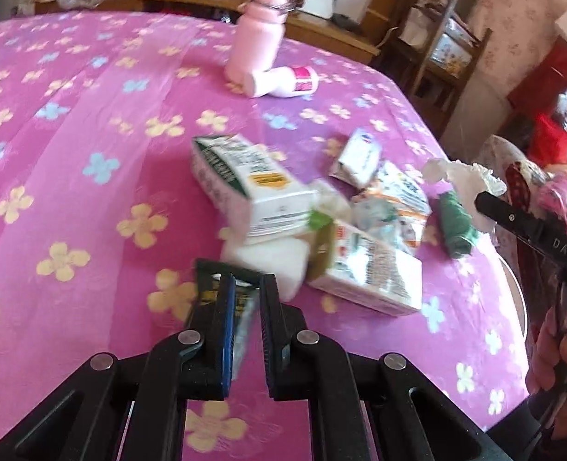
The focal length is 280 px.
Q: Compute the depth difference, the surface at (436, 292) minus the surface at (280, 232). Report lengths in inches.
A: Roughly 3.5 inches farther from the camera.
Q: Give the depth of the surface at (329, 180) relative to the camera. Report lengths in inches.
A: That's 12.7 inches.
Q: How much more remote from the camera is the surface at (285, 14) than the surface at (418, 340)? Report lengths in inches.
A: 3.0 inches.
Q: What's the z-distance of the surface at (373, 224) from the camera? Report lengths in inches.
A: Maybe 9.9 inches.
